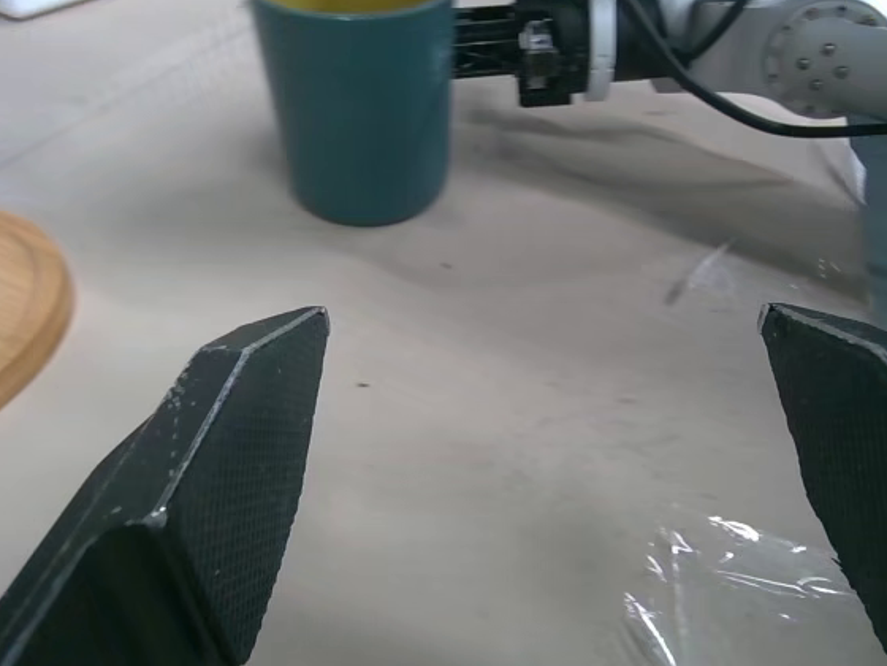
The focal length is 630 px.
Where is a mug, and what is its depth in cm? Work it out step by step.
Location: (357, 83)
Endpoints: (270, 83), (450, 83)
Size in pixels = 450 - 270 = 180 px
True size ≈ 7.0 cm
Depth = focal length * true size / size in pixels = 630 * 7.0 / 180 = 24.5 cm
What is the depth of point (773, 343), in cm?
9.6
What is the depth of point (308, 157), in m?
0.259
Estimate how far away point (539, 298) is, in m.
0.245
